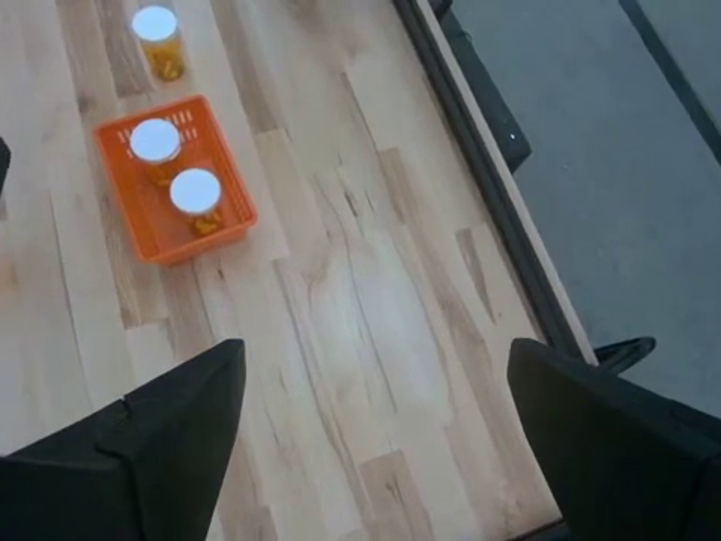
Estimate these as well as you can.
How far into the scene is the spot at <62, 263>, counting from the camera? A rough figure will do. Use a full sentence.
Seen from the camera, the spot at <62, 263> lies at a depth of 18 inches.
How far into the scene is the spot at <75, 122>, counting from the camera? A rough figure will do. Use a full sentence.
From the lens, the spot at <75, 122> is about 20 inches away.
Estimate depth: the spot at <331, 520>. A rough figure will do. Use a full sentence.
Looking through the camera, the spot at <331, 520> is about 17 inches away.
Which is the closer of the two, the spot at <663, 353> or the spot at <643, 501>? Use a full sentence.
Of the spot at <663, 353> and the spot at <643, 501>, the shallower in depth is the spot at <643, 501>.
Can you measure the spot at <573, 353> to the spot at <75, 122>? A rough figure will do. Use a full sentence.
As the crow flies, the spot at <573, 353> to the spot at <75, 122> is 23 inches.
